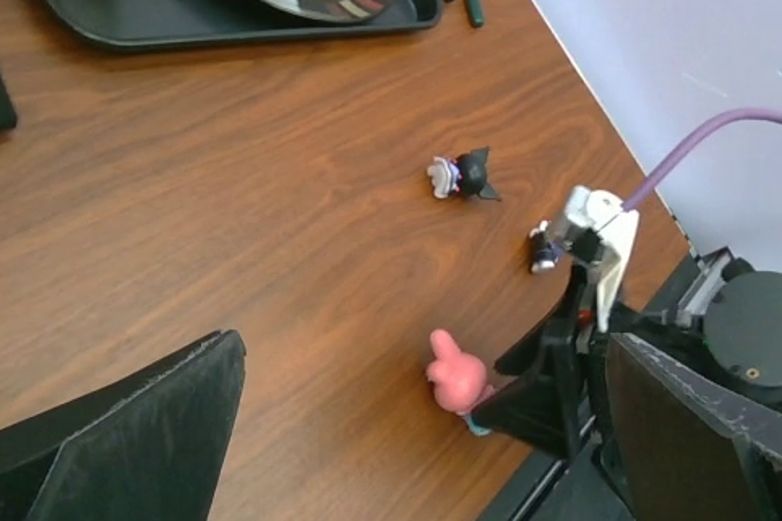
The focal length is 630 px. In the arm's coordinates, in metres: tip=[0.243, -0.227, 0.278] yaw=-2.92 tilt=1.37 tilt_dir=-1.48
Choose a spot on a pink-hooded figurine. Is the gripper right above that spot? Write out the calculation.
Pink-hooded figurine: at (456, 374)
Going straight down, the gripper lands at: (159, 476)
Offset right in the picture ≈ 0.171 m
Offset up in the picture ≈ 0.077 m
Picture right, in the arm's axes = (cos(yaw), sin(yaw)) = (cos(-2.92), sin(-2.92)) = (-0.976, -0.220)
Picture up, in the arm's axes = (-sin(yaw), cos(yaw)) = (0.220, -0.976)
Move = offset right * picture right + offset up * picture up = 0.171 * (-0.976, -0.220) + 0.077 * (0.220, -0.976) = (-0.150, -0.113) m
New position = tip + move = (0.243, -0.227) + (-0.150, -0.113) = (0.093, -0.340) m
Length of the move = sqrt((-0.150)^2 + (-0.113)^2) = 0.188 m
Lined up (within 0.02 m)? 0.188 >= 0.02, so no
